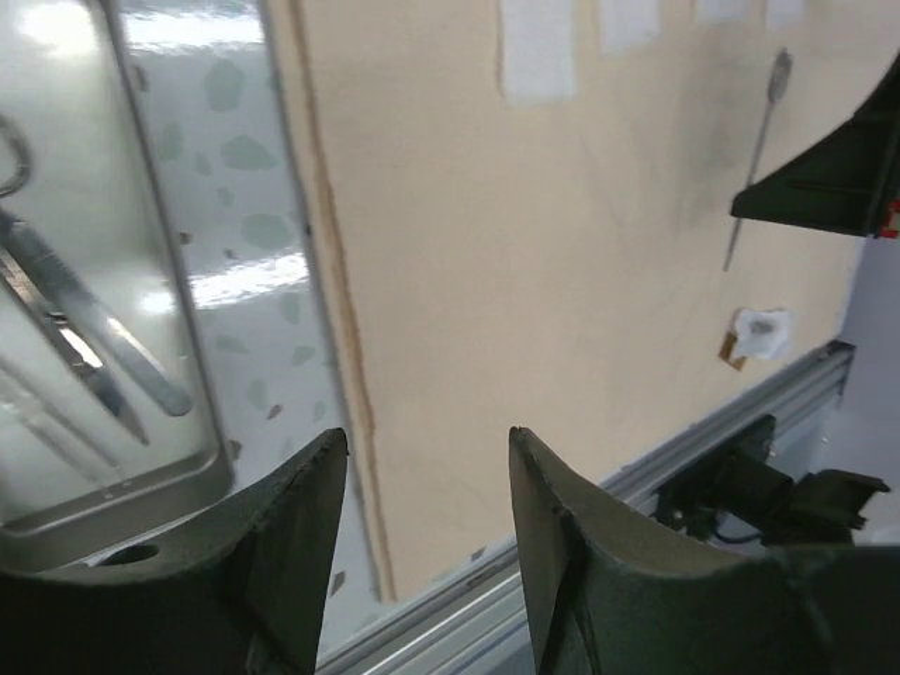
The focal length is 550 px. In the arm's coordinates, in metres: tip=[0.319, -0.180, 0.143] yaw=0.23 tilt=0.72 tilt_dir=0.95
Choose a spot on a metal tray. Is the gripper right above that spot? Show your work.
Metal tray: pixel (92, 203)
Where the gripper would land: (279, 301)
Gap right in the picture: about -0.064 m
Gap up in the picture: about 0.049 m
Picture right, in the arm's axes = (cos(yaw), sin(yaw)) = (cos(0.23), sin(0.23)) = (0.974, 0.228)
Picture up, in the arm's axes = (-sin(yaw), cos(yaw)) = (-0.228, 0.974)
Move = gap right * picture right + gap up * picture up = -0.064 * (0.974, 0.228) + 0.049 * (-0.228, 0.974) = (-0.074, 0.033) m
Goal = tip + move = (0.319, -0.180) + (-0.074, 0.033) = (0.245, -0.147) m
Length of the move = sqrt((-0.074)^2 + 0.033^2) = 0.081 m
Lined up (within 0.02 m)? 0.081 >= 0.02, so no
